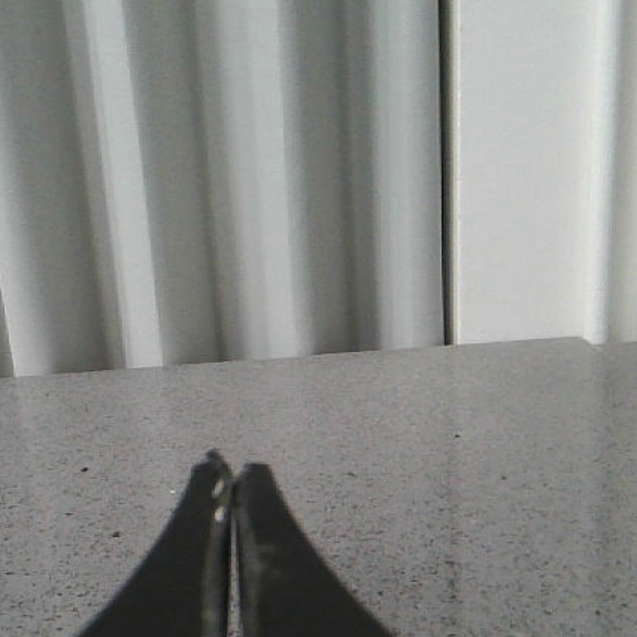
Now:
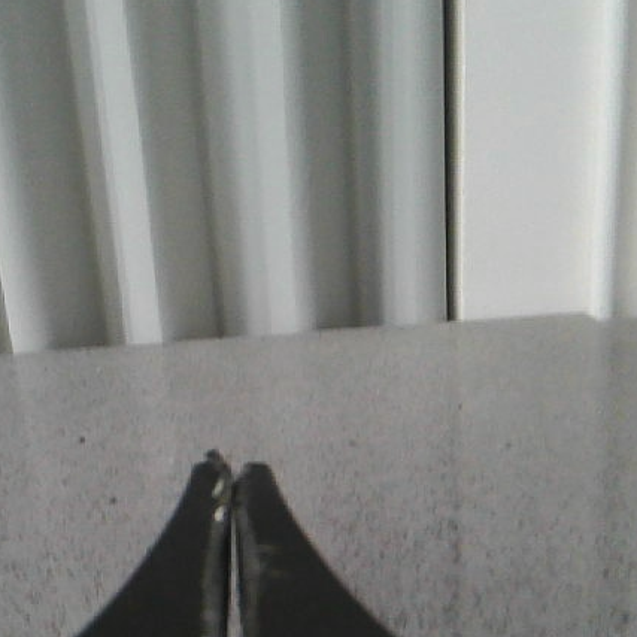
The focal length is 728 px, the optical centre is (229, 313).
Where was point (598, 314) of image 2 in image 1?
[593, 338]
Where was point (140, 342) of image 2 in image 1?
[141, 366]
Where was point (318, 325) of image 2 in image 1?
[317, 351]
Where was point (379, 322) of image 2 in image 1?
[377, 347]
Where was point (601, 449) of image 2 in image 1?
[595, 482]
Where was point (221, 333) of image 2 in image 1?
[221, 357]
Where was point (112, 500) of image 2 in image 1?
[116, 534]
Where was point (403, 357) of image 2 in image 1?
[401, 383]
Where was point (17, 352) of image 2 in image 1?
[19, 376]
